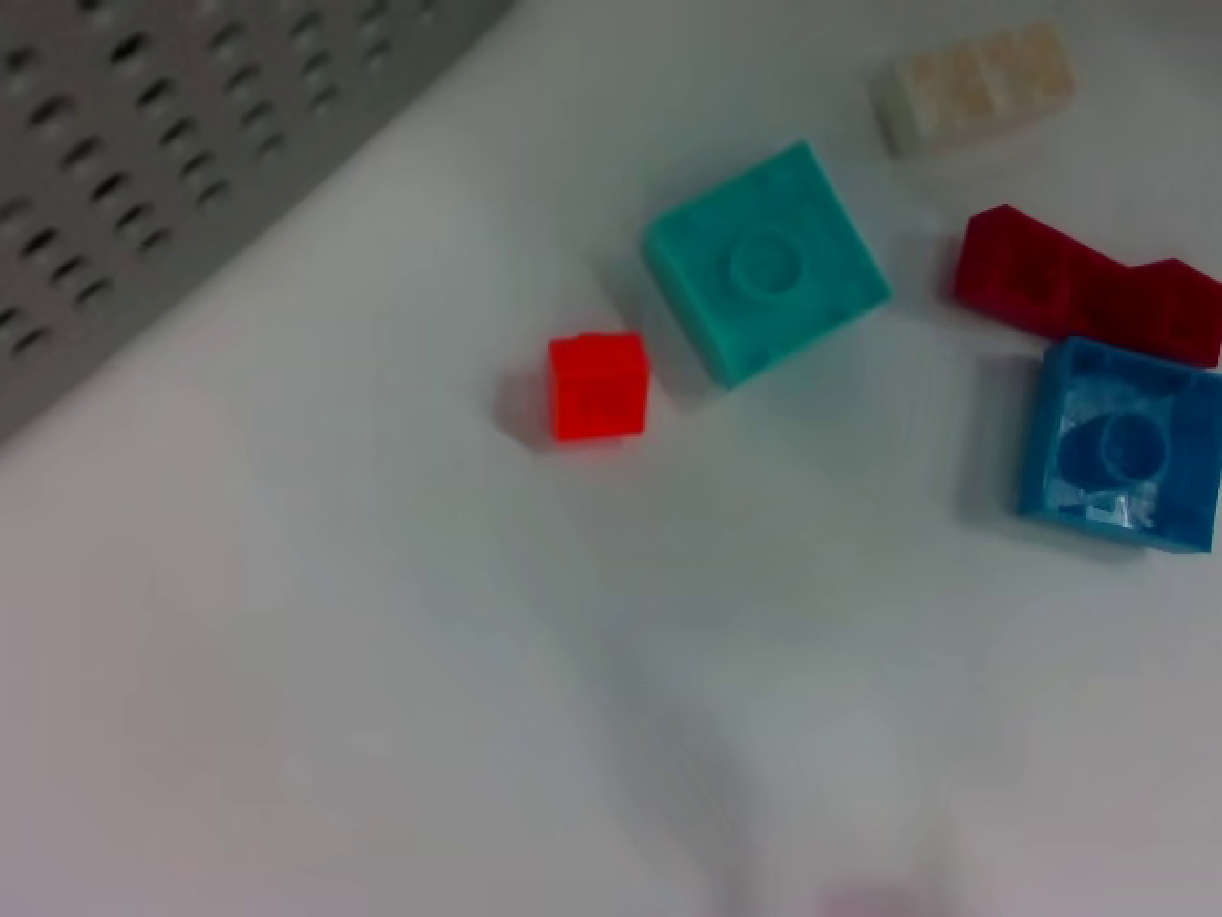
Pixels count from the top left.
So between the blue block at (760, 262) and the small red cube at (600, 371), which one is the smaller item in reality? the small red cube
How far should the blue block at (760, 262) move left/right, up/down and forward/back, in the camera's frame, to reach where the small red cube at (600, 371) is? left by 1.1 inches; down by 0.8 inches; back by 0.5 inches
